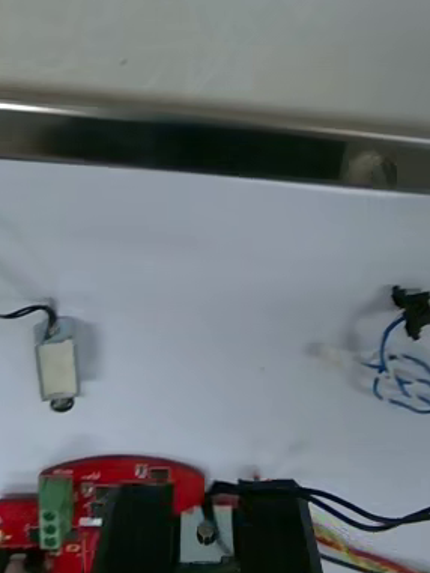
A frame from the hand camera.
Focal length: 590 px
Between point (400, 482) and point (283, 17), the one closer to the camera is point (283, 17).
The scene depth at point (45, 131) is 4 inches.
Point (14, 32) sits 5 inches from the camera.
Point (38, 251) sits 6 inches from the camera.
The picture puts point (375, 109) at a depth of 6 inches.
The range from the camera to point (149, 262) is 6 inches.
